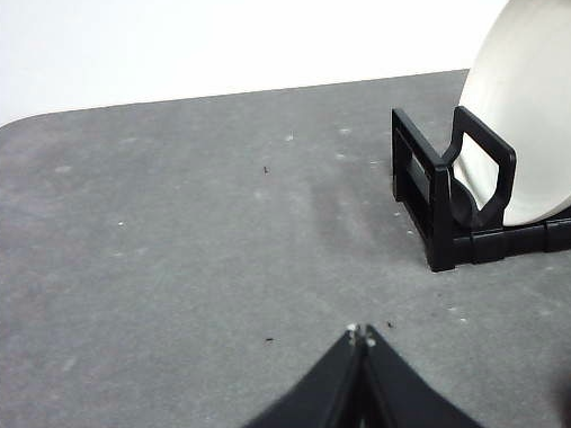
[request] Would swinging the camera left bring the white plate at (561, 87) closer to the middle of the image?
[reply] No
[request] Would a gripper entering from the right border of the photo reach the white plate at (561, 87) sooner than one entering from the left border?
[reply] Yes
